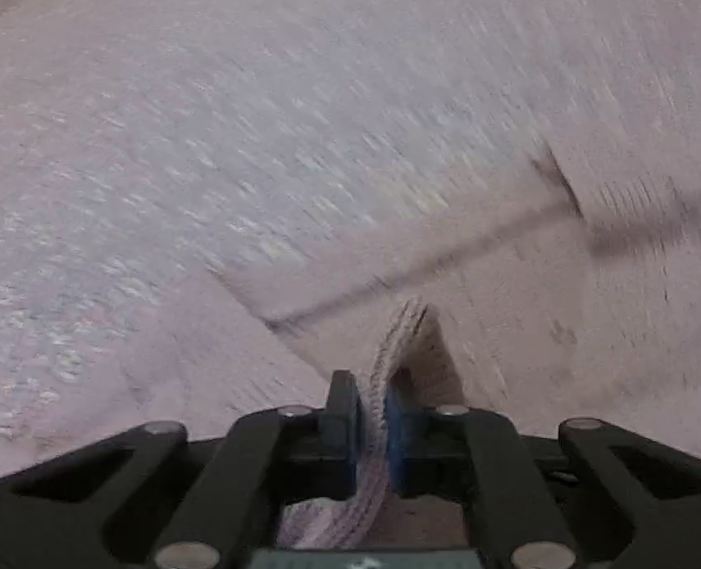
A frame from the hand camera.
Question: Would the surface at (699, 2) be farther from the viewpoint than the surface at (487, 427)? Yes or no?
Answer: yes

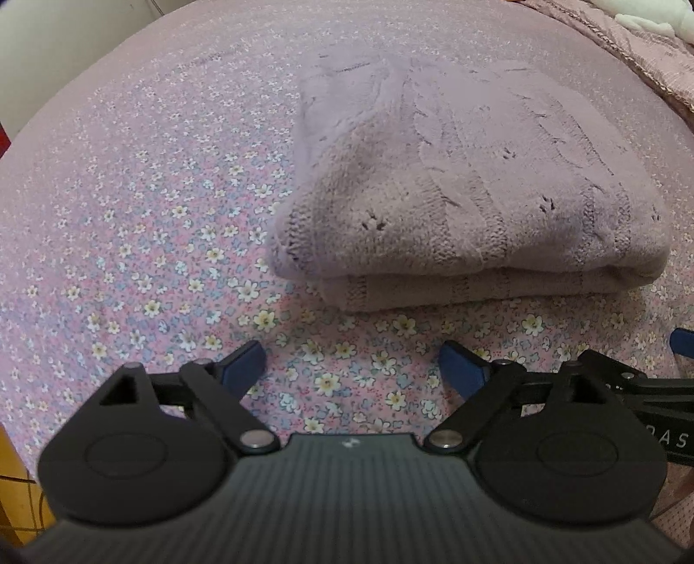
Question: Would the surface at (542, 57) be farther from the viewpoint than the surface at (486, 304)? Yes or no?
Answer: yes

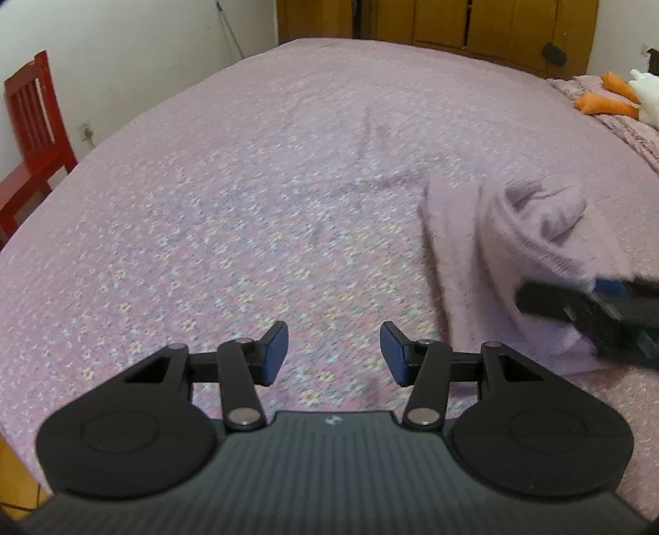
Question: Would the surface at (439, 392) be farther from the viewpoint than the surface at (480, 18)? Yes or no?
Answer: no

